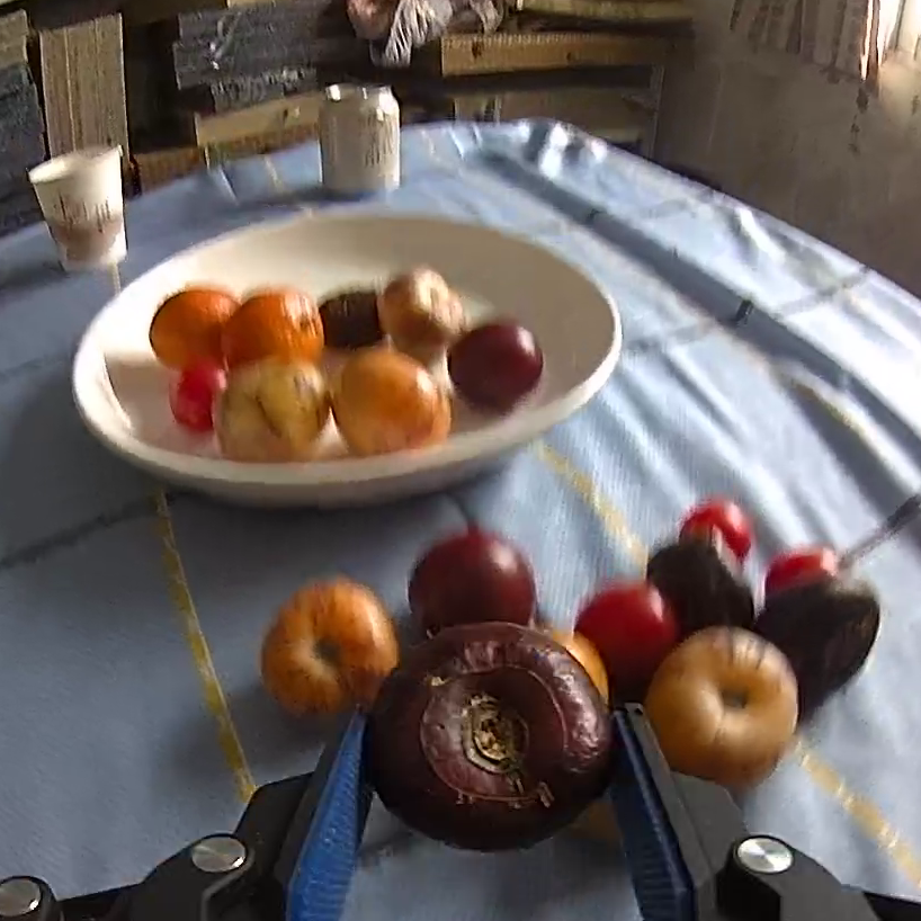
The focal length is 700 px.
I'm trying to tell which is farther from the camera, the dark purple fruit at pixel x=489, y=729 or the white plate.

the white plate

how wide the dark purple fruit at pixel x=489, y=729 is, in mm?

Something like 40 mm.

